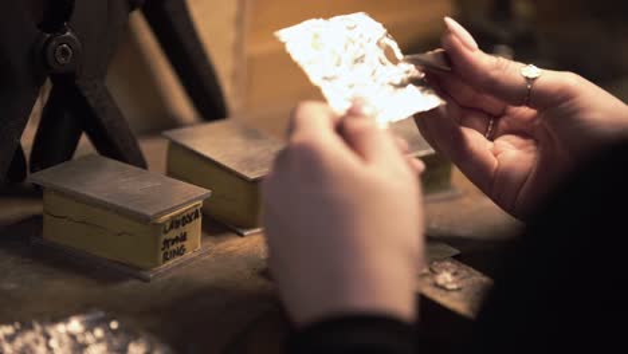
Tell me the distance from the viewpoint to the scrap metal piece at pixel (358, 66). (Unit: m) Around 0.674 meters
